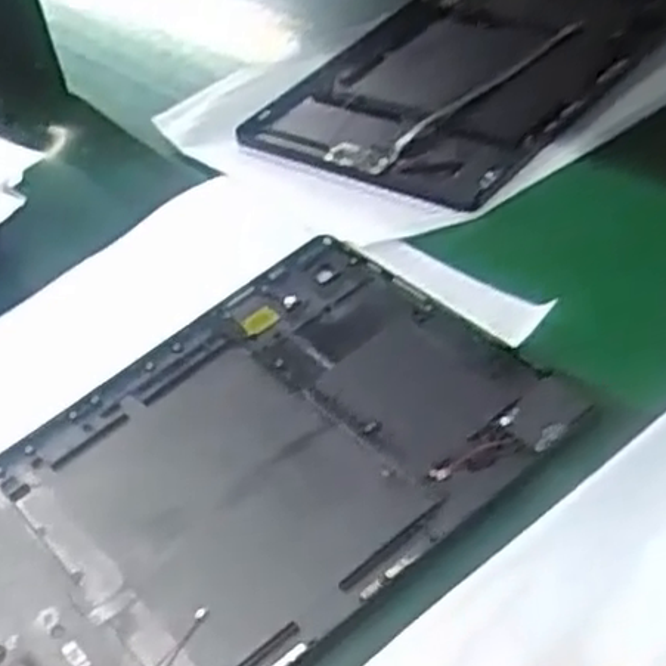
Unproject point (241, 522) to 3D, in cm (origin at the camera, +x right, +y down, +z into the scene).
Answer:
(-3.3, 6.8, 36.4)

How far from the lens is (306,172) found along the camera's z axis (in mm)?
546

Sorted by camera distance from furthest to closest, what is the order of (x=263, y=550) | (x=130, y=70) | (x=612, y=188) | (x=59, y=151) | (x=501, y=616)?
(x=130, y=70), (x=59, y=151), (x=612, y=188), (x=263, y=550), (x=501, y=616)

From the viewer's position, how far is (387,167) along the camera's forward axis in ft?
1.753

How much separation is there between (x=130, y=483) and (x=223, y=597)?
0.069 metres

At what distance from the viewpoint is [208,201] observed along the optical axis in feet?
1.720

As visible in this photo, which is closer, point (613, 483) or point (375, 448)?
point (613, 483)

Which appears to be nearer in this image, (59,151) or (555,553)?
(555,553)

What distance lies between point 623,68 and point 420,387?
273 mm

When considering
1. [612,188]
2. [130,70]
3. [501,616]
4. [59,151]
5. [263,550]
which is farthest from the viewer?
[130,70]

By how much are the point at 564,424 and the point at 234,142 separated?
0.281 m

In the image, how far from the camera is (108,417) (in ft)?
1.349

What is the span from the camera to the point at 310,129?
0.580 metres

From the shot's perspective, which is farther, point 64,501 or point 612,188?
point 612,188

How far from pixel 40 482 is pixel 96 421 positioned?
3.4 centimetres

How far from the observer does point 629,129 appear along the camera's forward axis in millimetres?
535

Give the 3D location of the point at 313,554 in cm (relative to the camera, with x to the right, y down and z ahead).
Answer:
(-0.6, 7.6, 34.8)

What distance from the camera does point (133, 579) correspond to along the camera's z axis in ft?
1.143

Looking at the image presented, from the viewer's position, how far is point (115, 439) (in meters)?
0.405

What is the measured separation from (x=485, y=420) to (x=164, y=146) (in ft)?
0.939

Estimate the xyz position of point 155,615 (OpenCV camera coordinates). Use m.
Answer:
(-0.060, 0.095, 0.339)

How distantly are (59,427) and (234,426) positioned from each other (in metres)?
0.073

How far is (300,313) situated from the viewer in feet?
1.435
